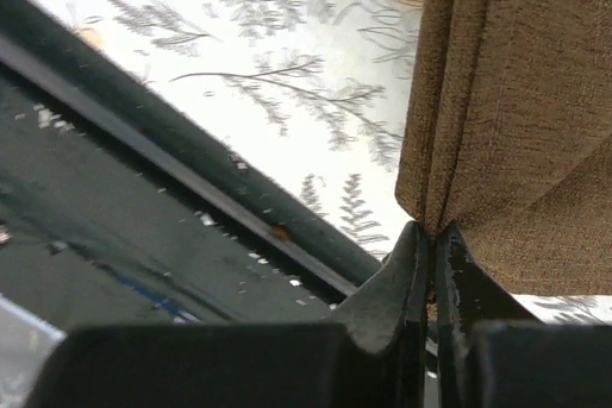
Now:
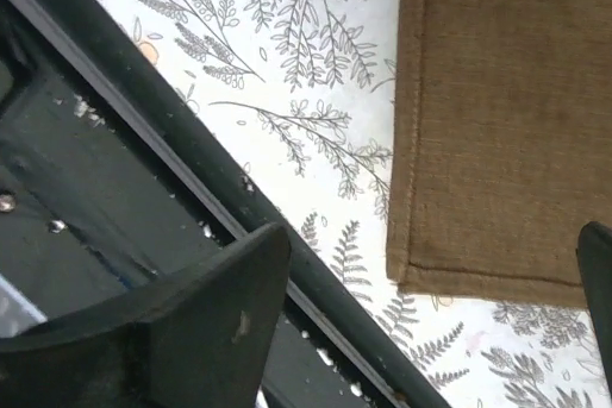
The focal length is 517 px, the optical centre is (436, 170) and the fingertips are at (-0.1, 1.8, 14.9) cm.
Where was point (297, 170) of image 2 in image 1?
[279, 132]
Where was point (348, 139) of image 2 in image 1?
[325, 85]
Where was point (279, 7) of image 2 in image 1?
out of view
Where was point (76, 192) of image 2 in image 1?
[67, 208]
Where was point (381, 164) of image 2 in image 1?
[366, 104]
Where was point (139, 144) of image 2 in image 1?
[115, 143]
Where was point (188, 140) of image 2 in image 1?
[165, 129]
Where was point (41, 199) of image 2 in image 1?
[34, 222]
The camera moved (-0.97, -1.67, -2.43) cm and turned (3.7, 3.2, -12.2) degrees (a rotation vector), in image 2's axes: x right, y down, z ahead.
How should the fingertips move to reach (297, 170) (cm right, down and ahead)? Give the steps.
Match in image 1: (279, 132)
Lens distortion: small
Without the rotation = (279, 132) rotated by (-3.7, -3.2, 12.2) degrees = (256, 129)
Parallax in x = 256 - 297 = -41 px
Pixels from centre = 256 - 436 = -180 px
Depth = (focal length · move right - pixels from centre · move ahead) / parallax = (517 · (-0.97) - (-180) · (-2.43)) / (-41) = (-501.49 - 437.4) / (-41) = -938.89 / (-41) = 22.9 cm
Right of the camera = (x - centre x) · depth / focal length = (297 - 436) · 22.9 / 517 = -6.2 cm
Down from the camera = (y - centre y) · depth / focal length = (170 - 170) · 22.9 / 517 = 0.0 cm
Offset = (right, down, depth) - fingertips = (-6.2, 0.0, 22.9) - (-0.1, 1.8, 14.9) = (-6.1, -1.8, 8.0) cm
Would closing now pinch that exact spot? no
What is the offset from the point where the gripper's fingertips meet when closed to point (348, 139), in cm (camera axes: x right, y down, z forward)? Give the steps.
Match in image 1: (325, 85)
Lens distortion: small
Without the rotation = (325, 85) rotated by (-3.7, -3.2, 12.2) degrees = (313, 93)
Parallax in y = 93 - 139 = -46 px
Pixels from centre = 93 - 170 = -77 px
Depth = (focal length · move down - pixels from centre · move ahead) / parallax = (517 · (-1.67) - (-77) · (-2.43)) / (-46) = (-863.39 - 187.11) / (-46) = -1050.5 / (-46) = 22.8 cm
Right of the camera = (x - centre x) · depth / focal length = (348 - 436) · 22.8 / 517 = -3.9 cm
Down from the camera = (y - centre y) · depth / focal length = (139 - 170) · 22.8 / 517 = -1.4 cm
Offset = (right, down, depth) - fingertips = (-3.9, -1.4, 22.8) - (-0.1, 1.8, 14.9) = (-3.8, -3.2, 7.9) cm
Would closing now pinch that exact spot? no
